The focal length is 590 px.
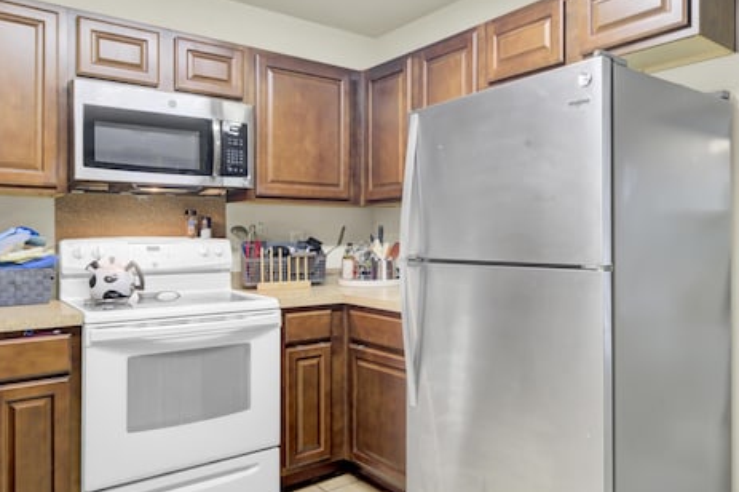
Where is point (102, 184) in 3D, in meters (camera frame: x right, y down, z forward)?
(-1.15, -0.27, 2.69)

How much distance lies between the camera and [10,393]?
84.9 inches

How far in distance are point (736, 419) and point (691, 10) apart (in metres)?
1.38

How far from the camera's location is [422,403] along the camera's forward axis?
2137 mm

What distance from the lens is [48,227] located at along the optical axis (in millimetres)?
2823

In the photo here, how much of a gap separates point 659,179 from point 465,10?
1925mm

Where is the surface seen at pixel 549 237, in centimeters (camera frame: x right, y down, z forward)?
(52, -3, 166)

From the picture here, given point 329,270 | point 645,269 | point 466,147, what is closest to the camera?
point 645,269

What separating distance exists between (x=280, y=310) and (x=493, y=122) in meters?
1.33

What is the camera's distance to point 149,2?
308 centimetres

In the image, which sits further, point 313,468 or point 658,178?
point 313,468

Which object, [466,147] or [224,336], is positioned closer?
[466,147]

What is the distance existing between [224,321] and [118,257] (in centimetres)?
66

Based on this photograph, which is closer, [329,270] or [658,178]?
[658,178]

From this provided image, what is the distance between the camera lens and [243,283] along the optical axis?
3.12 meters

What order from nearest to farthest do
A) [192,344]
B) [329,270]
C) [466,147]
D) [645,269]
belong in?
[645,269] → [466,147] → [192,344] → [329,270]

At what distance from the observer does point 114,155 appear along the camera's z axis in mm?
2619

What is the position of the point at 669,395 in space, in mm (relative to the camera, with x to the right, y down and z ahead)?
(896, 446, 1688)

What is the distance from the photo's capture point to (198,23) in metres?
3.22

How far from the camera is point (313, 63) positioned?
10.5 ft

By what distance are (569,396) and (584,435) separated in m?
0.11

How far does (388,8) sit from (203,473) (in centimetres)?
257

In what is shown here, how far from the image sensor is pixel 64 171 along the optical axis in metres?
2.59
